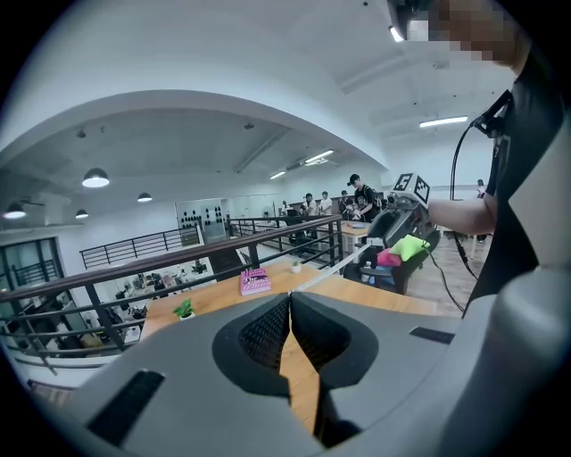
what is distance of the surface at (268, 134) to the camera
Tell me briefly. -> About 3.49 m.
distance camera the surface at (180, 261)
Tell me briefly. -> About 0.72 m.
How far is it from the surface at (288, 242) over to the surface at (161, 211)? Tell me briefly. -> They're about 5.66 m apart.
